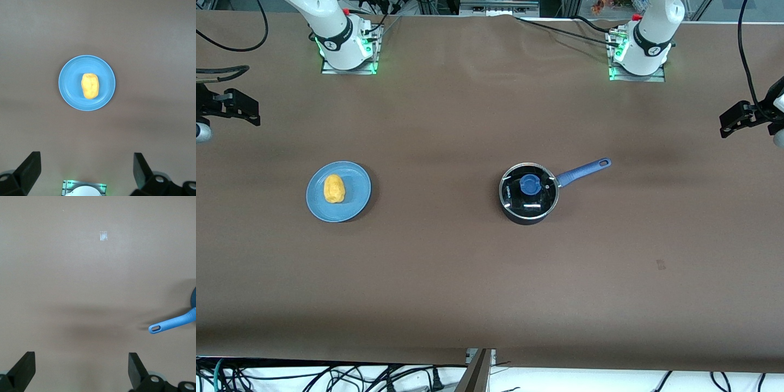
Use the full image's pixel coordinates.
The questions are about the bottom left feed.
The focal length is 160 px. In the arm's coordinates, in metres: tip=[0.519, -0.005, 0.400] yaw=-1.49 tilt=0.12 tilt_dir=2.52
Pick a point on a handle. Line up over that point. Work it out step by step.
Handle: at (173, 323)
Going straight down, the gripper lands at: (98, 292)
Error right in the picture ≈ 0.223 m
Error up in the picture ≈ -0.077 m
Picture right, in the arm's axes = (cos(yaw), sin(yaw)) = (cos(-1.49), sin(-1.49)) = (0.081, -0.997)
Picture up, in the arm's axes = (-sin(yaw), cos(yaw)) = (0.997, 0.081)
Move = error right * picture right + error up * picture up = 0.223 * (0.081, -0.997) + (-0.077) * (0.997, 0.081) = (-0.059, -0.229) m
Goal = tip + move = (0.519, -0.005) + (-0.059, -0.229) = (0.460, -0.234) m
Distance to move = sqrt((-0.059)^2 + (-0.229)^2) = 0.236 m
Lined up before moving (within 0.02 m)? 0.236 >= 0.02, so no
